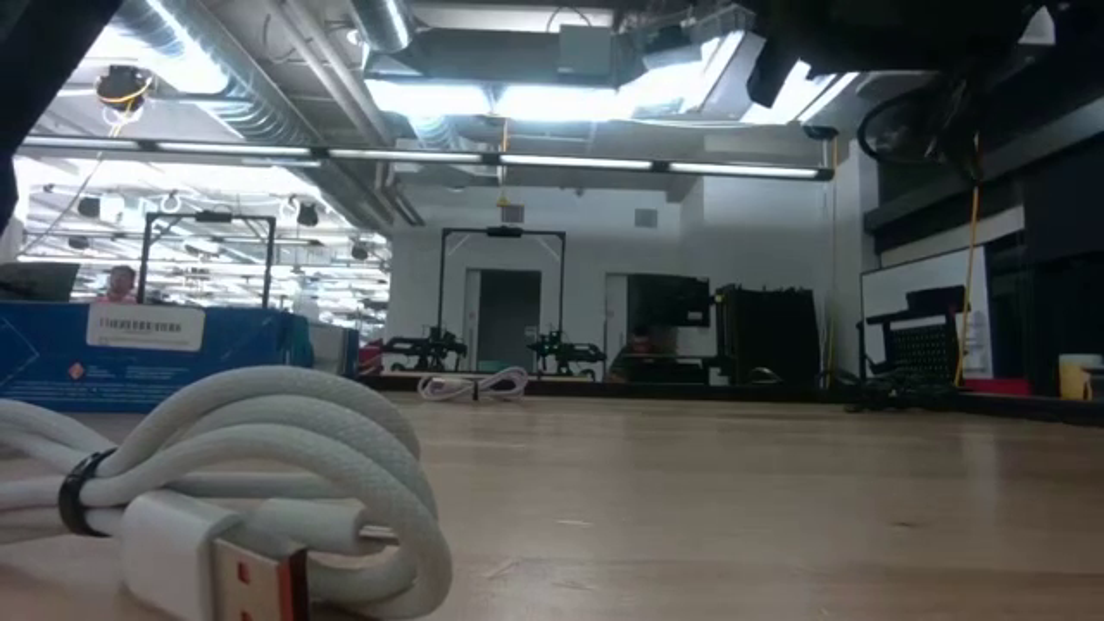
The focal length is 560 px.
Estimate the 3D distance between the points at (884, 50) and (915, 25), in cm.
2.7
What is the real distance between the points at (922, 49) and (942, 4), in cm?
3.3
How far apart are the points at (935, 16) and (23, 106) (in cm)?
52.2
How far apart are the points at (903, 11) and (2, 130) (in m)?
0.522
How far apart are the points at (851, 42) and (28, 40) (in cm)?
47.7
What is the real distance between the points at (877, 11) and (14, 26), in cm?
47.5
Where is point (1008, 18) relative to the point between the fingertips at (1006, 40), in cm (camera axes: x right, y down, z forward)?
-1.0, -0.3, -1.3
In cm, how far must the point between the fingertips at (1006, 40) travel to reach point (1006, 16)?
1.7
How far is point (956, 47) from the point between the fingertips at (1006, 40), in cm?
1.8
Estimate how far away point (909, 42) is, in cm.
26.6
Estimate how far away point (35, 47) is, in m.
0.353
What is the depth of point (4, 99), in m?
0.357
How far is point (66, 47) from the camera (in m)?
0.365
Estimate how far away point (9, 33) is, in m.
0.340
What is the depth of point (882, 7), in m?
0.234
